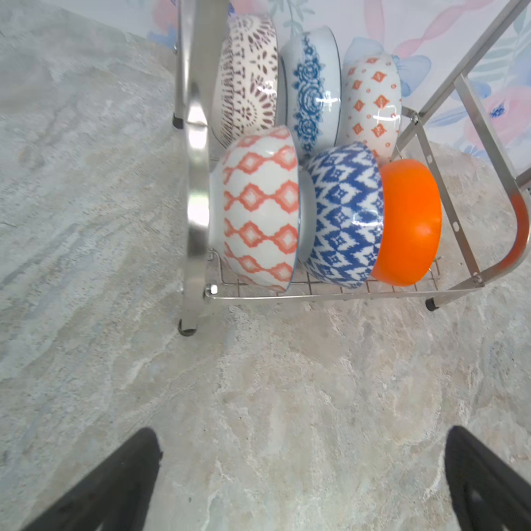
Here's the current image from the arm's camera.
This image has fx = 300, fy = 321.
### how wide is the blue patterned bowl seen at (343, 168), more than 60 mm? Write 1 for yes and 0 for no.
0

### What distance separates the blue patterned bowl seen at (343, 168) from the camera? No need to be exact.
From where the picture was taken, the blue patterned bowl seen at (343, 168) is about 211 mm away.

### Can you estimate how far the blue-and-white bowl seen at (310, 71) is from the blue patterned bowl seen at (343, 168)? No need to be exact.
A straight line from the blue patterned bowl seen at (343, 168) to the blue-and-white bowl seen at (310, 71) would be 96 mm long.

